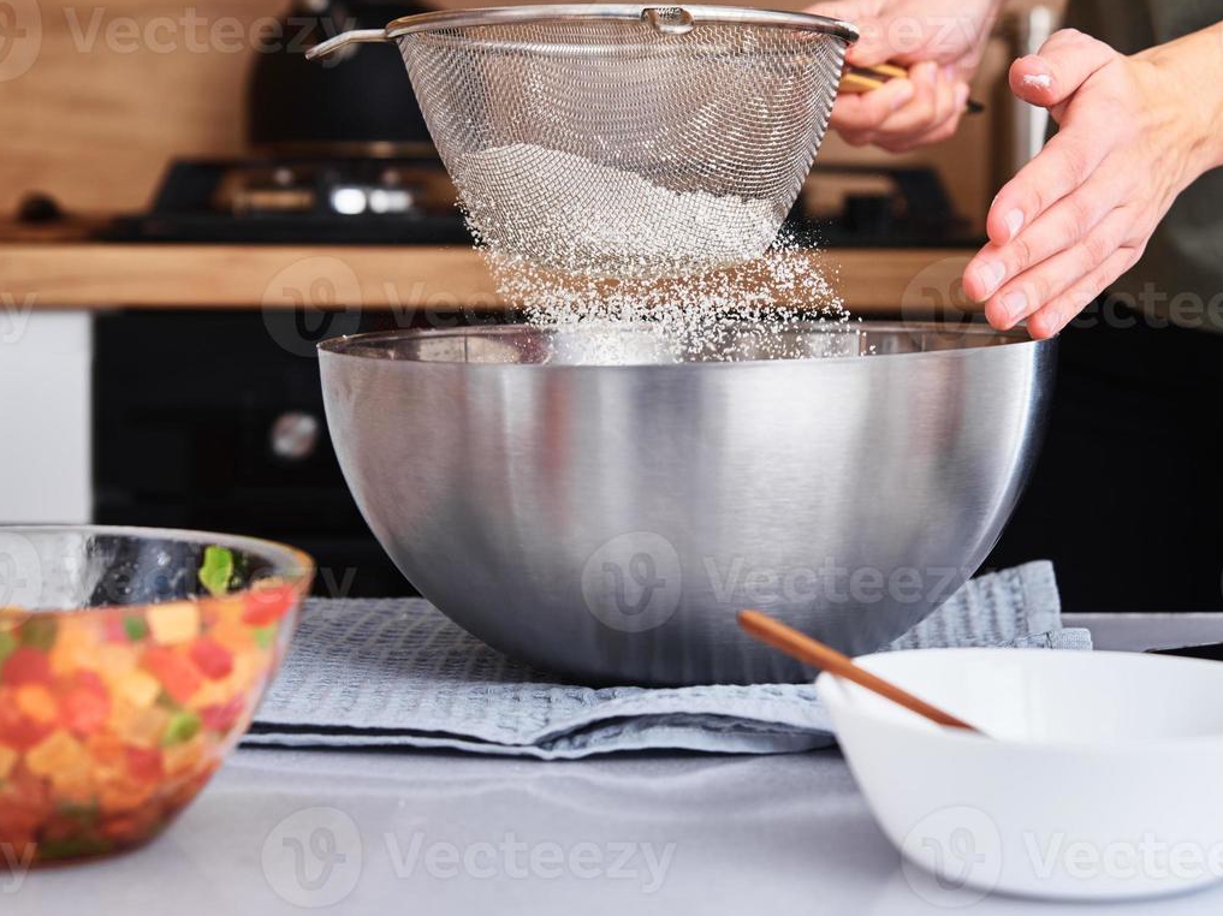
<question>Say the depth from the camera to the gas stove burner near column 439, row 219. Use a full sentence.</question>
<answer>The camera is separated from the gas stove burner near column 439, row 219 by 76.0 in.</answer>
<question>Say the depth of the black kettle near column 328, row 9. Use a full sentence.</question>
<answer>The camera is separated from the black kettle near column 328, row 9 by 82.2 in.</answer>
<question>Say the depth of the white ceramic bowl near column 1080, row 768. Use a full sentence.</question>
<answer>The camera is separated from the white ceramic bowl near column 1080, row 768 by 30.1 in.</answer>
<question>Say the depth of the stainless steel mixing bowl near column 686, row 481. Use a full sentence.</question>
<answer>The camera is separated from the stainless steel mixing bowl near column 686, row 481 by 36.2 in.</answer>
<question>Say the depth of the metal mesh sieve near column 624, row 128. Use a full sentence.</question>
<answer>The camera is separated from the metal mesh sieve near column 624, row 128 by 47.0 in.</answer>
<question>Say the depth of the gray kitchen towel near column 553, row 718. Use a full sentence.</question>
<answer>The camera is separated from the gray kitchen towel near column 553, row 718 by 35.8 in.</answer>
